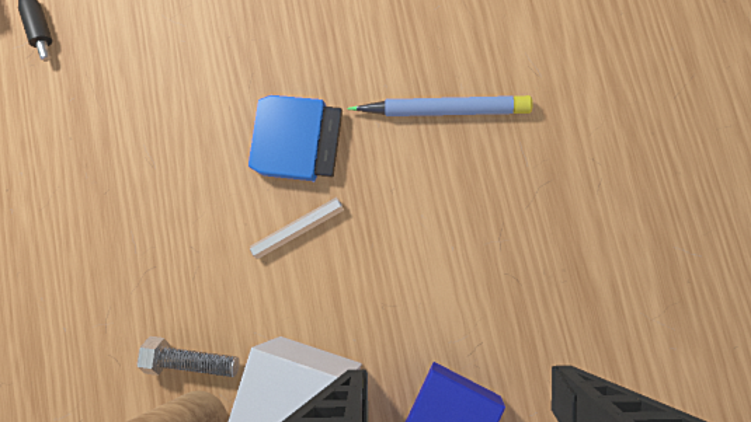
Query: Compute the displacement from the fingertips to the plug @ column 35, row 24 in the end-effector frame.
Result: left 8.1 inches, then up 4.7 inches, then forward 6.9 inches
Query: Where does the pen @ column 449, row 105 lie vertically with respect to the gripper's line of approach, according to the wrist camera?
Result: up 3.0 inches
Query: Approach-axis distance from fingertips to the plug @ column 295, row 138, please.
Result: ~5.6 inches
Query: what's the in-plane offset to the driver bit @ column 296, row 227 from the tool tip's line
Result: left 2.4 inches, then up 0.7 inches
Query: Looking at this photo, what's the depth of the block @ column 451, row 414?
Result: ~9.4 inches
Query: With depth held fixed, what translation aligns the gripper with the plug @ column 295, row 138?
Result: left 2.4 inches, then up 2.4 inches
Query: Do I correct left or right to get aligned with the bolt @ column 183, row 359?
Result: left
Query: how much sideways and how much vertical for the gripper to target point column 576, row 138
Result: right 2.9 inches, then up 2.4 inches
